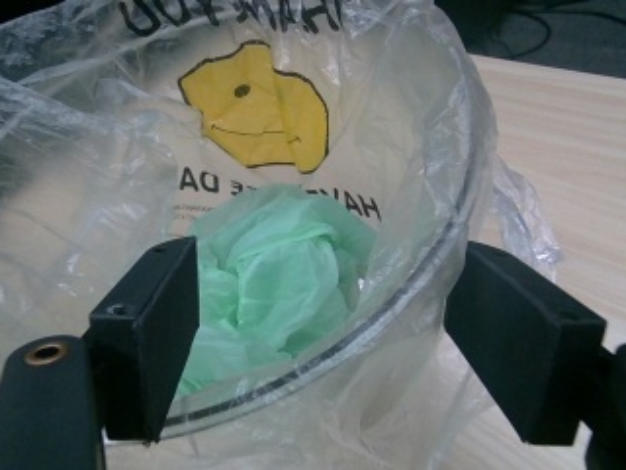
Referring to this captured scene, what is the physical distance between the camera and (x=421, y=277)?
0.089 m

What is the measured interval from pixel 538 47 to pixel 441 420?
4.905ft

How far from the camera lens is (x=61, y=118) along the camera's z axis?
0.203m

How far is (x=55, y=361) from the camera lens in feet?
0.193

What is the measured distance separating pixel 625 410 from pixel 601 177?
26.0cm

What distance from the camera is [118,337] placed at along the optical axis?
6.5 centimetres

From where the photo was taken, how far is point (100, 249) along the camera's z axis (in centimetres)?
21.3

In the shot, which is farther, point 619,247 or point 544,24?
point 544,24

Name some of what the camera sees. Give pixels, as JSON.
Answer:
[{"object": "crumpled green bag", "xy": [276, 265]}]

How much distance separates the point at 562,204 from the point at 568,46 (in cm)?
137.5

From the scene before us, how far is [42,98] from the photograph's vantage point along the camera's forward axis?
0.199 meters

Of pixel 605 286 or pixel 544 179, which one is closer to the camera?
pixel 605 286

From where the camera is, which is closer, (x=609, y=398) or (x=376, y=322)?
(x=609, y=398)

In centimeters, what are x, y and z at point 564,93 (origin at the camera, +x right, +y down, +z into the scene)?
(18.4, -10.4, 32.5)

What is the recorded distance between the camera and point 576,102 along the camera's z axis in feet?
1.042

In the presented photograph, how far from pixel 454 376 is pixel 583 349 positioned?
6.16 inches

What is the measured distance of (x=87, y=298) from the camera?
20.5 cm

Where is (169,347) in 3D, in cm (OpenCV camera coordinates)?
(-2.7, 2.1, 7.8)
